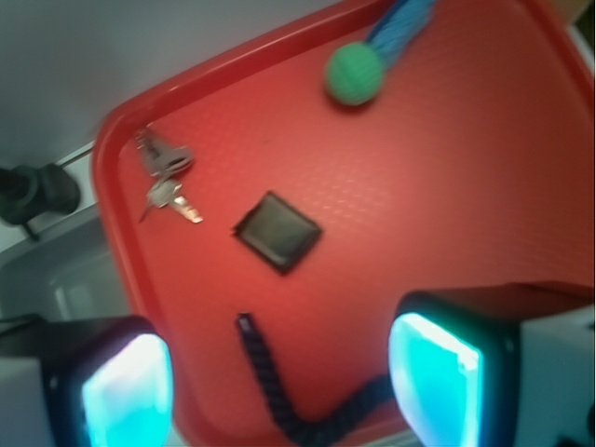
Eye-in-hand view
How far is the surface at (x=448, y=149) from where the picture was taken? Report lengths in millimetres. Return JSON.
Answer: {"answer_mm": 218}
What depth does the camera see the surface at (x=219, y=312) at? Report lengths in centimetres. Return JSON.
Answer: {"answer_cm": 23.2}
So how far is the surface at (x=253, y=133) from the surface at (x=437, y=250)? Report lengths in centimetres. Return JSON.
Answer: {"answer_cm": 16.1}
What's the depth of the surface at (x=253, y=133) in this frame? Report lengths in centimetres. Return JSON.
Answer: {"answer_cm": 23.8}
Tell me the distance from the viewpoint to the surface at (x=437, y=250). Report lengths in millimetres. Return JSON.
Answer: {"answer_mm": 214}
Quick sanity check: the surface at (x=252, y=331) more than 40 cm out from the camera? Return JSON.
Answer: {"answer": false}
